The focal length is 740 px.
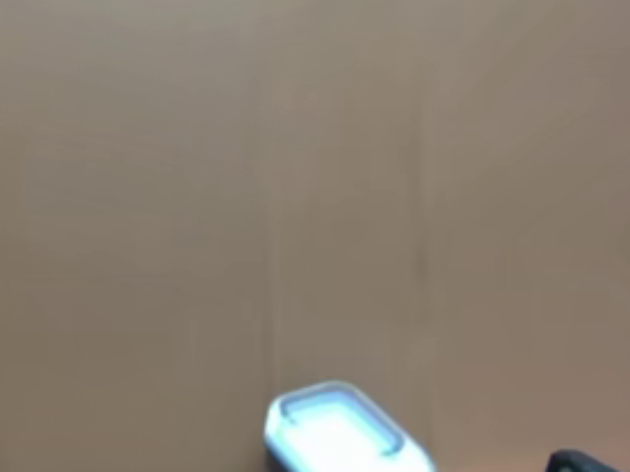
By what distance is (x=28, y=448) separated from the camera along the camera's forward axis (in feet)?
2.06

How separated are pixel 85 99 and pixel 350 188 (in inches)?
9.59

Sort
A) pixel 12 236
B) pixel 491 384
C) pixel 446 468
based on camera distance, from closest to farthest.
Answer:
pixel 12 236, pixel 446 468, pixel 491 384

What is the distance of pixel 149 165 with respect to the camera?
0.62 meters

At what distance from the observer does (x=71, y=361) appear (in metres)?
0.63

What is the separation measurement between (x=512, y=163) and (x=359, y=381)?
24.2 cm

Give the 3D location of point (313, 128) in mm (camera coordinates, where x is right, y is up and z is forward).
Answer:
(-3, 94, 655)

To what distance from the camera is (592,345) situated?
766 millimetres

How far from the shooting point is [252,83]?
2.080 ft

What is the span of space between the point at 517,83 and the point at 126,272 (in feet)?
1.26

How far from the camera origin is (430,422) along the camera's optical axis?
731 millimetres

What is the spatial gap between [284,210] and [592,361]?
0.34 meters

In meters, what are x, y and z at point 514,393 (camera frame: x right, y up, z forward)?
(0.183, -0.149, 0.751)

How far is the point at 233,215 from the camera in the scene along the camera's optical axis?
64.6 centimetres

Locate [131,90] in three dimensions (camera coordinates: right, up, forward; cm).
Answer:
(-15.4, 12.3, 60.6)

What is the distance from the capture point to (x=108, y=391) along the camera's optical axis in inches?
25.17

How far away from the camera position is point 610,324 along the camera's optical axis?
0.77m

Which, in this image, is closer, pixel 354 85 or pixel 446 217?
pixel 354 85

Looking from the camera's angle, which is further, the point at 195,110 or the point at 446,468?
the point at 446,468

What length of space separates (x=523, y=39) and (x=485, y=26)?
0.04m

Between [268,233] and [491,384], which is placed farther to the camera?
[491,384]

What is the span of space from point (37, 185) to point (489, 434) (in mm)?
482

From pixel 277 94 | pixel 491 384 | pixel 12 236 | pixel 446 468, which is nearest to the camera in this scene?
pixel 12 236
